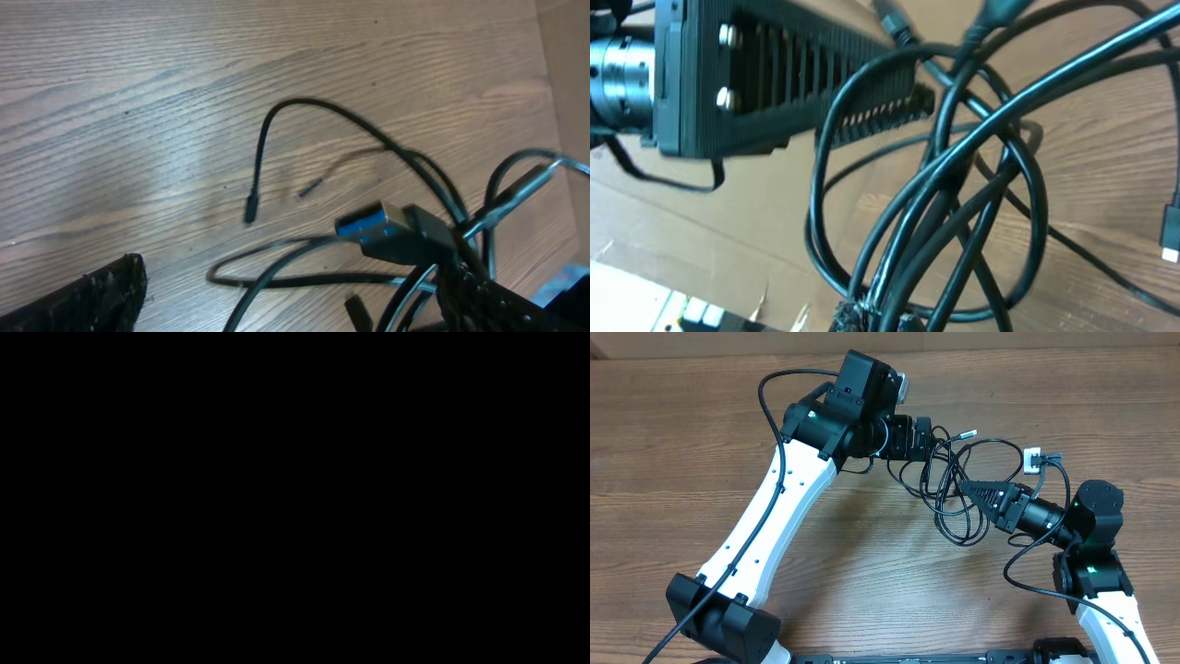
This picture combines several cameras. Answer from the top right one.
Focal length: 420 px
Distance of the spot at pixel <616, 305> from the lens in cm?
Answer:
approx. 325.1 cm
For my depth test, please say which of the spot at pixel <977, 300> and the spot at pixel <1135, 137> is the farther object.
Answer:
the spot at pixel <977, 300>
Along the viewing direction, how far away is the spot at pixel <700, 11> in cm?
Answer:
approx. 13.6 cm
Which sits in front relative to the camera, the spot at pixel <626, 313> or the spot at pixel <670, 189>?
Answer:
the spot at pixel <670, 189>
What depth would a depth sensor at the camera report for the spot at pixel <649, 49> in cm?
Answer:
approx. 18.8 cm
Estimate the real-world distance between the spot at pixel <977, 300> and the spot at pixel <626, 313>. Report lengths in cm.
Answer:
approx. 366.6 cm
